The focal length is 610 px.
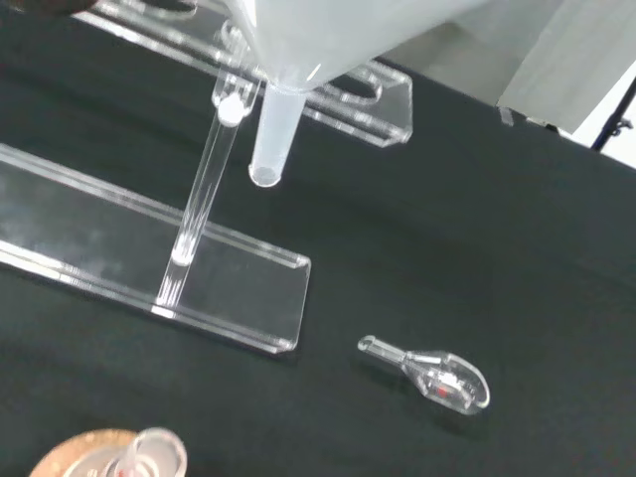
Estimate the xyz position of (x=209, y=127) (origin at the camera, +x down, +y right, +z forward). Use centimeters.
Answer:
(-11.0, -11.0, 59.7)

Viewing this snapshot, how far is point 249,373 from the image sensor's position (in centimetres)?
40.9

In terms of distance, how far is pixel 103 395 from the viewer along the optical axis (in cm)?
36.0

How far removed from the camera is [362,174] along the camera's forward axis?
0.64 metres

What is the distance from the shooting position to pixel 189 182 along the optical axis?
52.8 centimetres

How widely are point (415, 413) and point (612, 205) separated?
540 millimetres

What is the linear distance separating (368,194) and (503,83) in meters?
0.76

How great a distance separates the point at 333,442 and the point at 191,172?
0.27m

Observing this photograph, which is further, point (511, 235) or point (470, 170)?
point (470, 170)

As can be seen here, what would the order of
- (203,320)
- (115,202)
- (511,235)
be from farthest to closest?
(511,235)
(115,202)
(203,320)

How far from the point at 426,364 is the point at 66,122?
14.14 inches

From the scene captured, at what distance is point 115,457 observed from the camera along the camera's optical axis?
309 millimetres

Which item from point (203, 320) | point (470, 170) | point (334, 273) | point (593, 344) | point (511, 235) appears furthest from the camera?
point (470, 170)

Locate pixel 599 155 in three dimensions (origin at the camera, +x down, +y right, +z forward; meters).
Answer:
(-0.129, 0.429, 0.942)

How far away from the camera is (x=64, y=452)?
1.034ft

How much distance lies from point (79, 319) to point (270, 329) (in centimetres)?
13.0

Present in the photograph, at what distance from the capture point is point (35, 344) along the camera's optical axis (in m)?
0.37

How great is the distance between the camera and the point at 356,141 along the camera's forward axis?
2.258 feet

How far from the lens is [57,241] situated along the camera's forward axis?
42.5cm

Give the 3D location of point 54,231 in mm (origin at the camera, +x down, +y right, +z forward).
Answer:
(-6, -188, 431)

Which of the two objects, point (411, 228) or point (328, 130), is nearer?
point (411, 228)

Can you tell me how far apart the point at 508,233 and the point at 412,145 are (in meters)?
0.16
